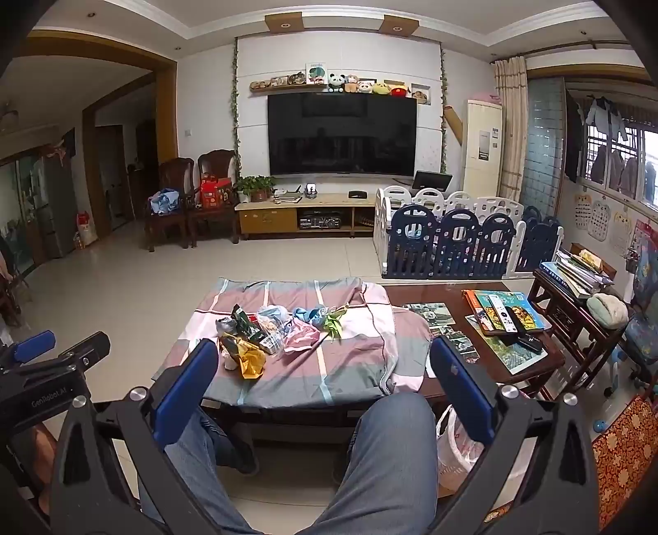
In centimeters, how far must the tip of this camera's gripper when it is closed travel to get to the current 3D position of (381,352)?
57.8

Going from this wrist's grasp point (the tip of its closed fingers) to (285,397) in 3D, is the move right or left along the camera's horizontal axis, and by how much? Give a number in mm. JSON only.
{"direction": "left", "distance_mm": 98}

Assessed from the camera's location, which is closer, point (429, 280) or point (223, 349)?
point (223, 349)

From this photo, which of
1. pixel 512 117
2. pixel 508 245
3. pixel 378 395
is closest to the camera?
pixel 378 395

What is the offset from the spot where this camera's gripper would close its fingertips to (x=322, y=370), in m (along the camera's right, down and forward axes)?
(-0.011, 0.229, 0.486)

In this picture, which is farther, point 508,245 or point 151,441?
point 508,245

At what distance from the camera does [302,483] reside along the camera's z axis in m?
0.642

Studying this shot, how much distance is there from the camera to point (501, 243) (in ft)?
5.644

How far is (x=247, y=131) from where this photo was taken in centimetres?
252.2

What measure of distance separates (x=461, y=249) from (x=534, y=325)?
1.220 meters

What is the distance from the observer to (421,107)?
7.770 feet

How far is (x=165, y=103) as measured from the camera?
7.306 feet

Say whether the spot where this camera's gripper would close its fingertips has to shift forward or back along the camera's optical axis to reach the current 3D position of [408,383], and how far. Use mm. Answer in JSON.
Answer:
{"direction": "forward", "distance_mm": 414}

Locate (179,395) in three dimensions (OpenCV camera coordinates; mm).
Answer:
(-61, 53, 82)

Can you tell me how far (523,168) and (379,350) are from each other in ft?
9.510

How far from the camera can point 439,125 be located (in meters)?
2.459

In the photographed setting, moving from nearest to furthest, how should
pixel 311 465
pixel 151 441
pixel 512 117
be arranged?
pixel 151 441
pixel 311 465
pixel 512 117

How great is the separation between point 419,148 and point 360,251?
1.463 m

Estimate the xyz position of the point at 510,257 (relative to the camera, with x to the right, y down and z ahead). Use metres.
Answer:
(1.590, -0.086, 1.768)

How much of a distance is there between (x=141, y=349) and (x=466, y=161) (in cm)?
338.1

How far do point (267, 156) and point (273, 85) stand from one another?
2.777 feet

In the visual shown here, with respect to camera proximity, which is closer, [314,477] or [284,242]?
[314,477]

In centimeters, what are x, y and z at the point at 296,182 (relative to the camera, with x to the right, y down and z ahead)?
(-34.4, -97.3, 281.8)

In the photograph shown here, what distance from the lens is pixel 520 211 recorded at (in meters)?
2.231

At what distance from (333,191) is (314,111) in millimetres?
962

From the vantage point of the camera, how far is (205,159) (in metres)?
2.648

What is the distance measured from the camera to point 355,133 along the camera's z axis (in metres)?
2.519
